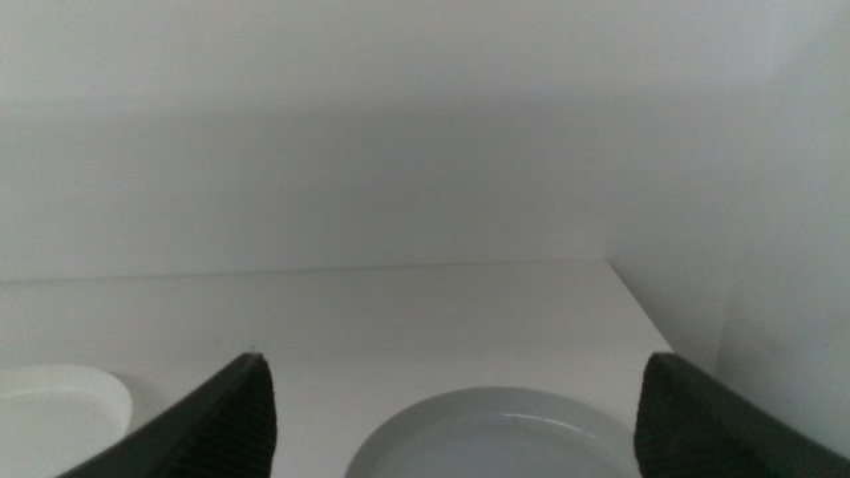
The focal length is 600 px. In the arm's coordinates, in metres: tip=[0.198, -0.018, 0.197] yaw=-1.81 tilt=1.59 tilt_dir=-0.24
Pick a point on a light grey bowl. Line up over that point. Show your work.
Light grey bowl: pixel (497, 432)
Going straight down, the gripper lands: below the image
Error right in the image: about 0.033 m
Error up in the image: about 0.235 m
Image right, in the arm's axes = (cos(yaw), sin(yaw)) = (cos(-1.81), sin(-1.81)) = (-0.237, -0.972)
Image up, in the arm's axes = (-sin(yaw), cos(yaw)) = (0.972, -0.237)
Move = error right * image right + error up * image up = 0.033 * (-0.237, -0.972) + 0.235 * (0.972, -0.237) = (0.221, -0.088) m
Goal = tip + move = (0.198, -0.018) + (0.221, -0.088) = (0.419, -0.106) m
Distance to move = sqrt(0.221^2 + (-0.088)^2) = 0.238 m
Already lined up (within 0.02 m)? 0.238 >= 0.02, so no
